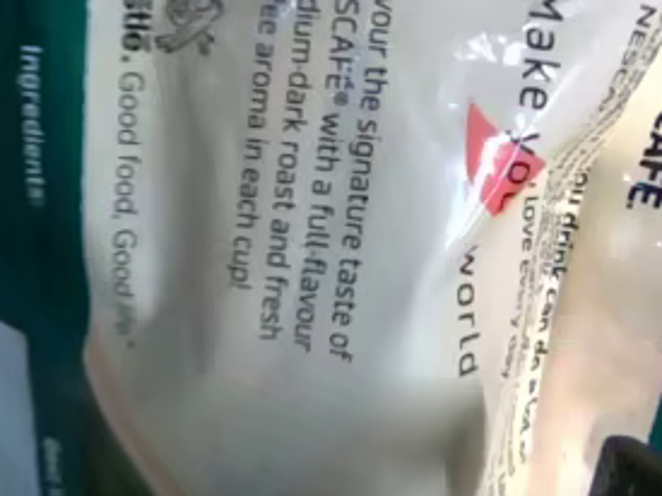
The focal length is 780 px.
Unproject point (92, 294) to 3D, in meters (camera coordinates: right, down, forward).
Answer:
(-0.036, 0.007, 0.114)

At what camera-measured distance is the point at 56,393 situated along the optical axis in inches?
4.82

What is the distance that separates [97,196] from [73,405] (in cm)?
3.5

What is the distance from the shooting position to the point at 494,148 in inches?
3.97

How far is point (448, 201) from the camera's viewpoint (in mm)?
100

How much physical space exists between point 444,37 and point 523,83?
1.1 centimetres

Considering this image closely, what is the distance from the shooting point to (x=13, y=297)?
4.75 inches

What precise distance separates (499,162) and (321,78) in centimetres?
2.4

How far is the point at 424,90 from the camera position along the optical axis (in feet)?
0.32

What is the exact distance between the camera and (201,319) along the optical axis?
10.8 centimetres

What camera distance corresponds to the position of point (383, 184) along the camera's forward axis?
10.0 cm

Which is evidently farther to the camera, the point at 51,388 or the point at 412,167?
the point at 51,388

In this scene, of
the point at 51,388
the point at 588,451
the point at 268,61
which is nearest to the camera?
the point at 268,61

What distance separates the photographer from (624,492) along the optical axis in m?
0.10

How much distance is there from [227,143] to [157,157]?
1.1 centimetres

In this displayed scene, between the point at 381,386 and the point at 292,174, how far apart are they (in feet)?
0.10

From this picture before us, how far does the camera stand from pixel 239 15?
0.10m

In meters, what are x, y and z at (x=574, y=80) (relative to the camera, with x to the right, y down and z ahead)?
(0.030, -0.021, 0.103)

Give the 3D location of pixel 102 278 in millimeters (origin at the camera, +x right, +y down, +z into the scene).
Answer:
(-34, 5, 113)

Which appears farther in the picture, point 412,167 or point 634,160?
point 634,160

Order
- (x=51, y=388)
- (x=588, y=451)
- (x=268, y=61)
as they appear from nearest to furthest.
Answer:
(x=268, y=61), (x=51, y=388), (x=588, y=451)

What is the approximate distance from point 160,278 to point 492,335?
4.6cm
